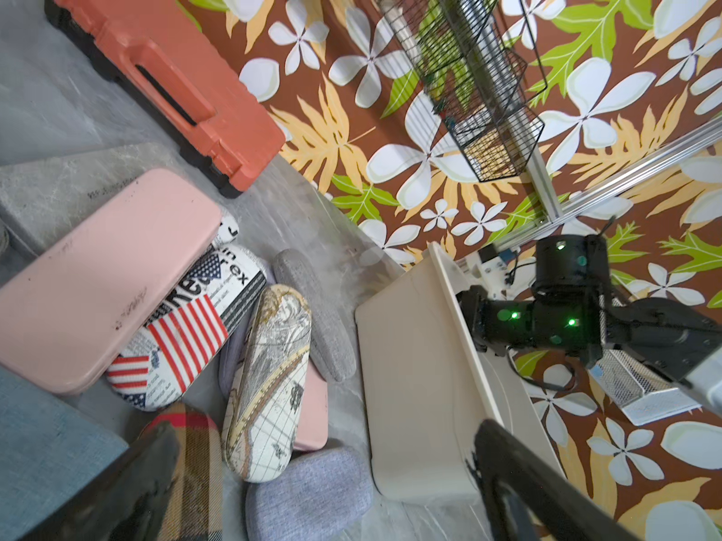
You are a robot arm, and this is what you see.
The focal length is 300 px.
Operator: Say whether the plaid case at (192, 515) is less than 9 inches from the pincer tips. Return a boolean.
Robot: true
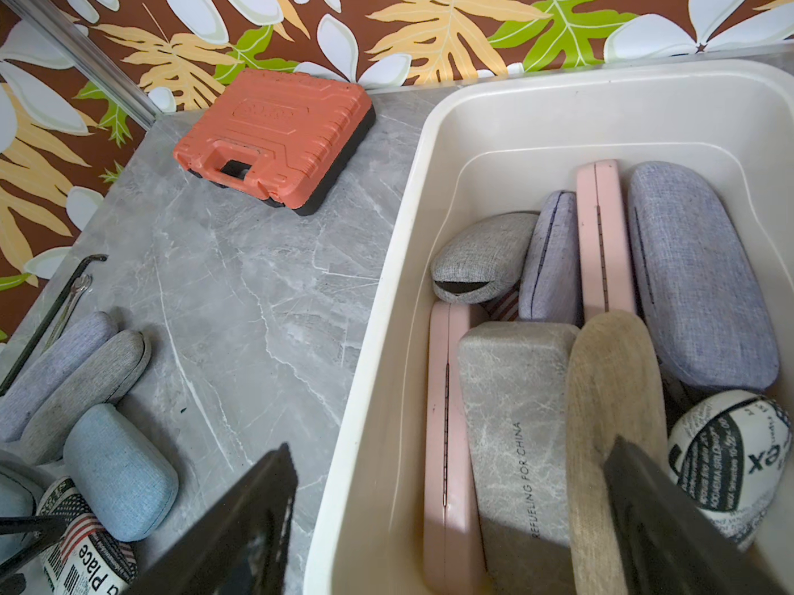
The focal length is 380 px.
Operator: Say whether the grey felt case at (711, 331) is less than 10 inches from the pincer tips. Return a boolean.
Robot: true
